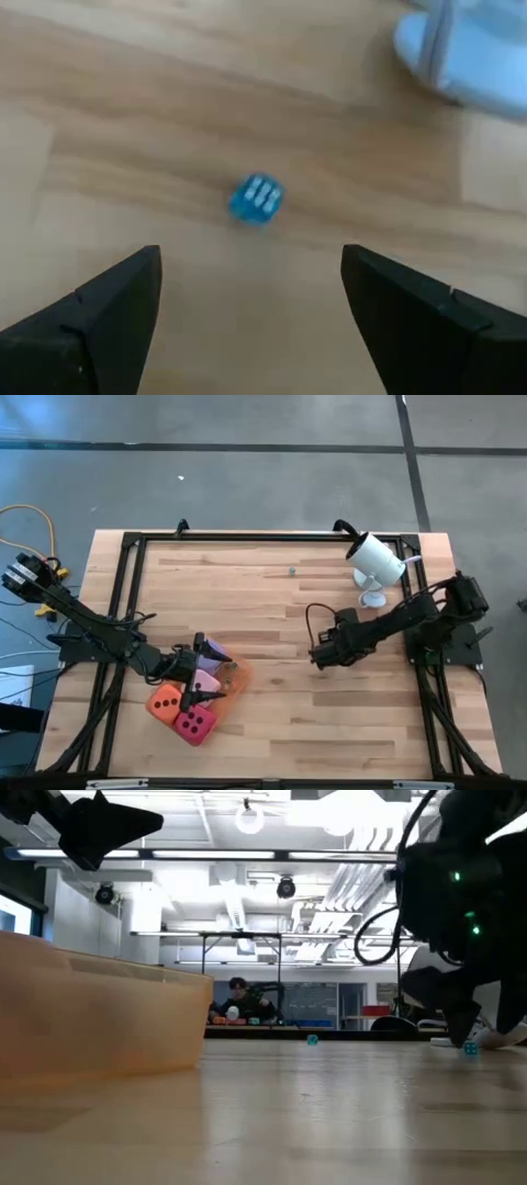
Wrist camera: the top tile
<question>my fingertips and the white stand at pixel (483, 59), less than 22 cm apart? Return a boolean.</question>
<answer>True</answer>
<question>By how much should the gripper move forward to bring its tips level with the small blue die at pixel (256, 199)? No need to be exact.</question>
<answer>About 3 cm.</answer>
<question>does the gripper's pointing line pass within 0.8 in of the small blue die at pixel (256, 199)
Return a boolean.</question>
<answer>True</answer>
